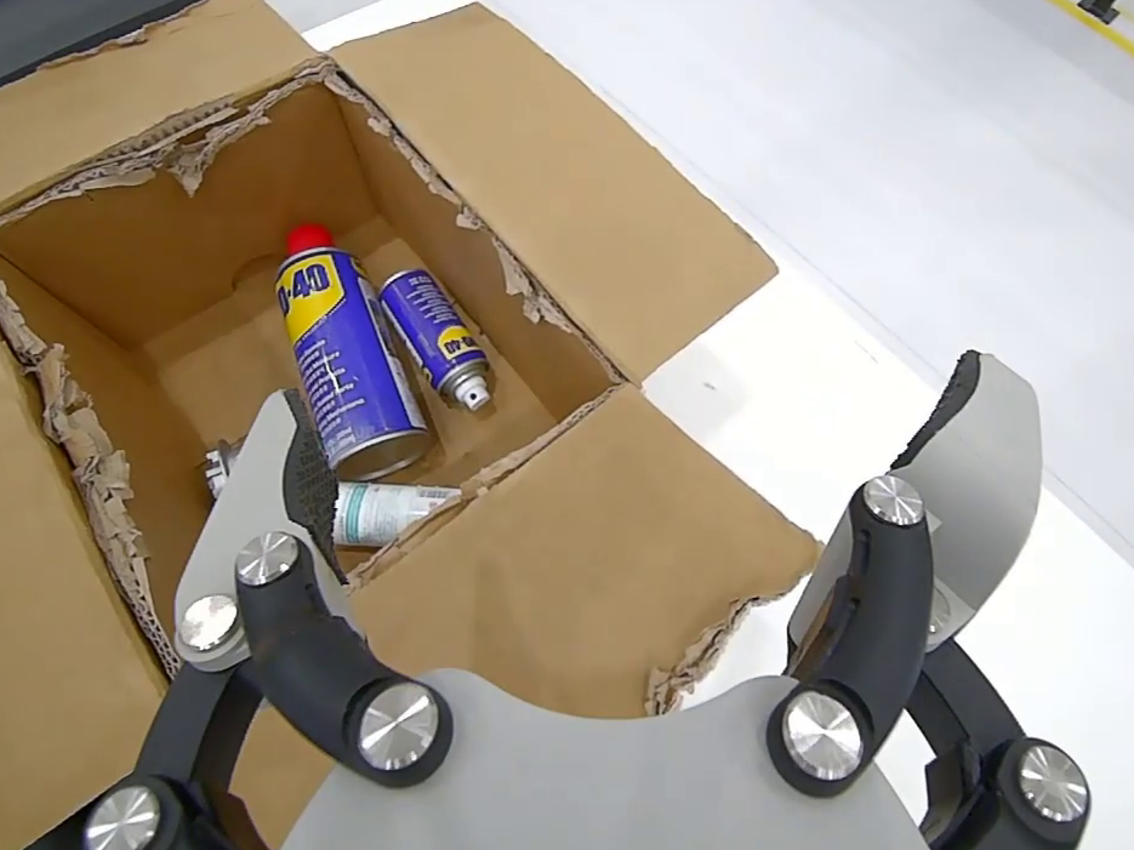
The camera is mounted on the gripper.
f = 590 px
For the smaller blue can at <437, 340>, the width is four centimetres.
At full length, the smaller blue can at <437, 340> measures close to twelve centimetres.
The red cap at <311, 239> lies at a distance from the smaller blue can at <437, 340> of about thirteen centimetres.
